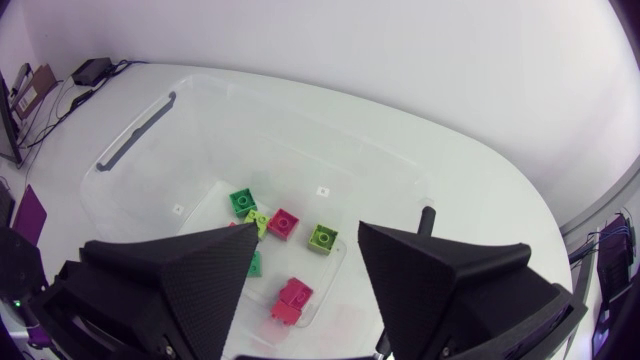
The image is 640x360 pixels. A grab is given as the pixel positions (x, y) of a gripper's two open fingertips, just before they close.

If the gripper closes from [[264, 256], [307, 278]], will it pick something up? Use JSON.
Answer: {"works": false, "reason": "slips"}

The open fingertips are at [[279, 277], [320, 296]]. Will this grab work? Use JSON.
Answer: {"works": true}

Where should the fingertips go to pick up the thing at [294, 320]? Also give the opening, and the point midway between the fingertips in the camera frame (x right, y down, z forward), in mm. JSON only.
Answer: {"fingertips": [[271, 290], [311, 311]], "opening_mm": 56, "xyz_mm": [-24, 166, 250]}

